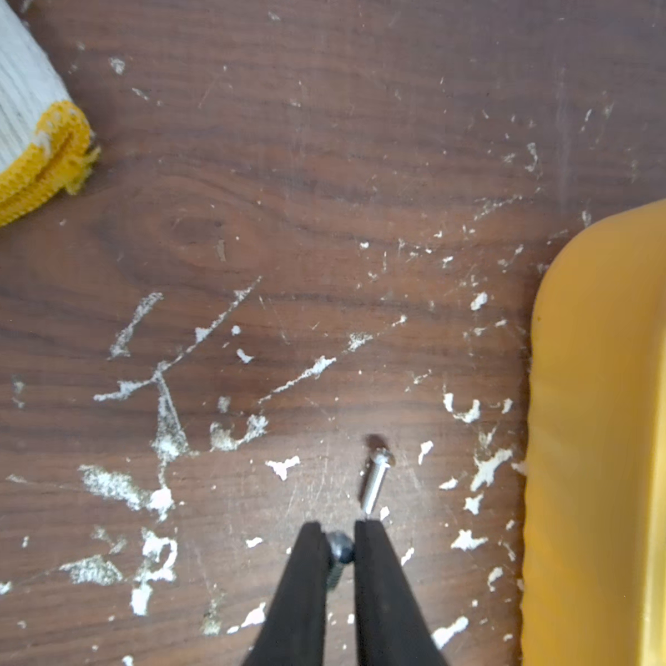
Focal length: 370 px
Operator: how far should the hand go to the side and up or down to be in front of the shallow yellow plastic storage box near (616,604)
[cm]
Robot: 7.6 cm right, 2.0 cm down
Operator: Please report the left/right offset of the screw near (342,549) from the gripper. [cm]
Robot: 0.2 cm right
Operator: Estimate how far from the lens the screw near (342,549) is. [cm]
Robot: about 9.0 cm
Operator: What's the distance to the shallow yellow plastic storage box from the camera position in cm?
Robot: about 10.1 cm
